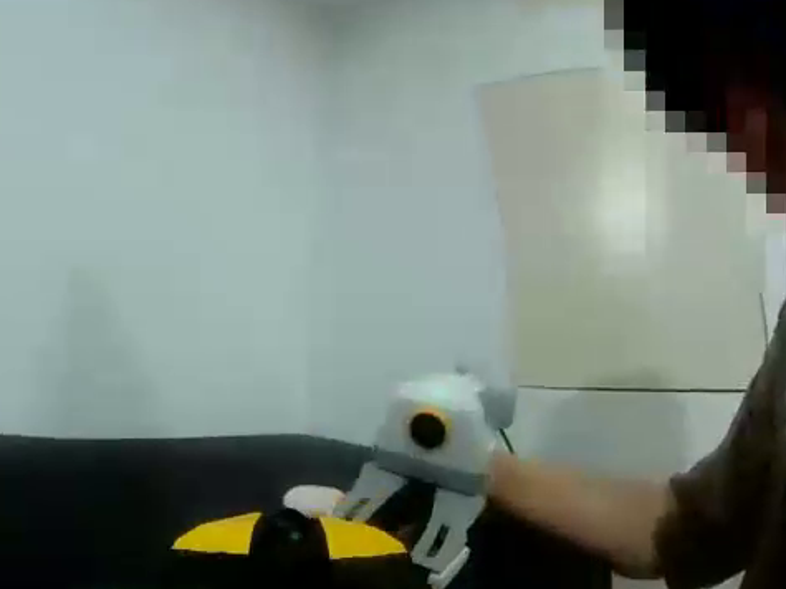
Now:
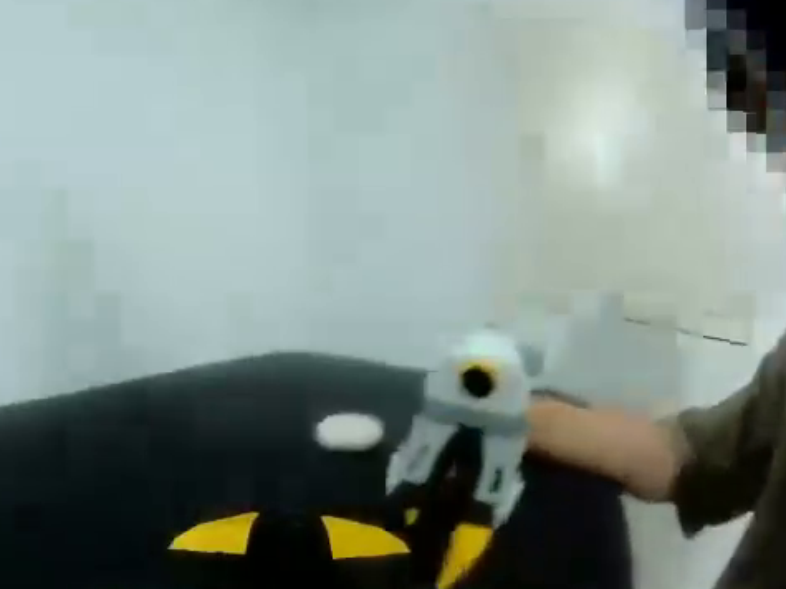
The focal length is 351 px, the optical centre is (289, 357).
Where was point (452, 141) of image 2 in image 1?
[458, 222]
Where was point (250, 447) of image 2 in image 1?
[218, 503]
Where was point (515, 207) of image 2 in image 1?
[519, 283]
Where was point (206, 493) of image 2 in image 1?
[157, 530]
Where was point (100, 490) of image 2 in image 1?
[65, 509]
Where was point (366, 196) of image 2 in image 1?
[376, 280]
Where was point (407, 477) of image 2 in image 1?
hidden
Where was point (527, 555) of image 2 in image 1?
out of view
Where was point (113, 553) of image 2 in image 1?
[52, 552]
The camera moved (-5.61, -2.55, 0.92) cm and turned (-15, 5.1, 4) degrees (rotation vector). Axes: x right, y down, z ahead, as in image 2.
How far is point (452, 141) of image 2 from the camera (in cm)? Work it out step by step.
Match in image 1: (458, 222)
Lens distortion: too large to triangulate
Depth ≈ 55.1 cm
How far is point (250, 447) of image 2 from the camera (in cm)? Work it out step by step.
Match in image 1: (218, 503)
Lens distortion: too large to triangulate
Depth ≈ 33.9 cm
